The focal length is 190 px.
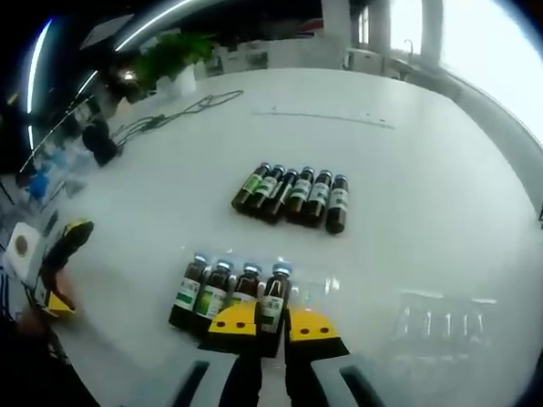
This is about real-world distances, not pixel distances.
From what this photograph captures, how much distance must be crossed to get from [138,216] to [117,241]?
5.1 cm

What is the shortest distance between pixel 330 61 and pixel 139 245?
119.5cm

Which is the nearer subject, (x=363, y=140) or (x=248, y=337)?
(x=248, y=337)

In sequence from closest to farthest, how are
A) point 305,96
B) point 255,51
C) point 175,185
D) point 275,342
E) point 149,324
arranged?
1. point 275,342
2. point 149,324
3. point 175,185
4. point 305,96
5. point 255,51

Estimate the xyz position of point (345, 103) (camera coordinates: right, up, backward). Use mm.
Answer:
(171, 238, -386)

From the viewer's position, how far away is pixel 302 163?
25.0 cm

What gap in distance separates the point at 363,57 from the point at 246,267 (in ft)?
9.38

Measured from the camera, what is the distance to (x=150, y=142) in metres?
0.40

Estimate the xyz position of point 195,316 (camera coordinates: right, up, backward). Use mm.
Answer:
(-59, -84, -120)

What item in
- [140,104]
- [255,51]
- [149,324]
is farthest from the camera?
[255,51]

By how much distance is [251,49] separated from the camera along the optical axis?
9.884 feet

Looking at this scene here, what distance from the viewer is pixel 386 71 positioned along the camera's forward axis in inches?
63.85

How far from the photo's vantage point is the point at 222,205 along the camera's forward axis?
0.717 ft

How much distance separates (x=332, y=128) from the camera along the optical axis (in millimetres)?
307

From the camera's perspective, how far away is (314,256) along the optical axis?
0.16 meters

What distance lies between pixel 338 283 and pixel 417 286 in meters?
0.08

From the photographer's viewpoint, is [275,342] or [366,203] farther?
[366,203]

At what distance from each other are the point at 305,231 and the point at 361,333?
0.11m

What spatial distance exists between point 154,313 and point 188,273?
6.6 centimetres

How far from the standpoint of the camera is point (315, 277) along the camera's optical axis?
150mm

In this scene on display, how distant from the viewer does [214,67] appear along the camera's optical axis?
137.30 inches

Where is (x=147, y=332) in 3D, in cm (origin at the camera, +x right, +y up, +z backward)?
(-12.2, -12.1, -12.5)

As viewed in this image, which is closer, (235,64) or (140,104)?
(140,104)
